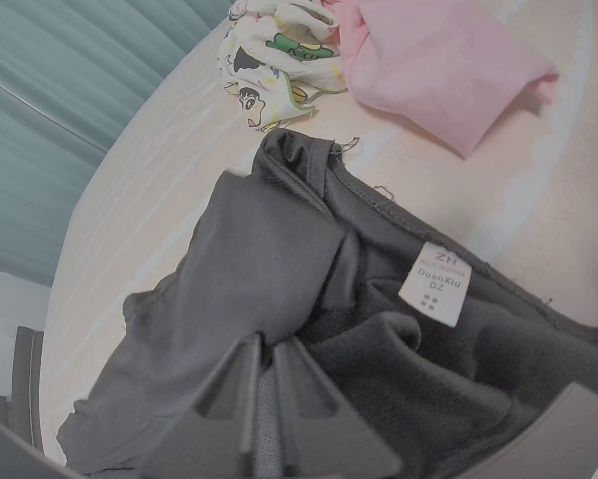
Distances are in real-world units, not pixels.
Straight-line distance, the spot at pixel (137, 67) to the spot at pixel (212, 94)? No need to be exact.
Answer: Approx. 116 cm.
How far away does the spot at pixel (77, 115) sit from the point where this was shot? No need to be exact.
Answer: Approx. 74 cm.
Check which of the spot at pixel (137, 67) and the spot at pixel (180, 215) is farther from the camera.
Answer: The spot at pixel (137, 67).
Please tell me the depth of the spot at pixel (129, 99) as seen from the camera. No need to be exact.
Answer: Approx. 87 cm.
Estimate depth: the spot at pixel (126, 77). No need to be exact.
Answer: Approx. 78 cm.
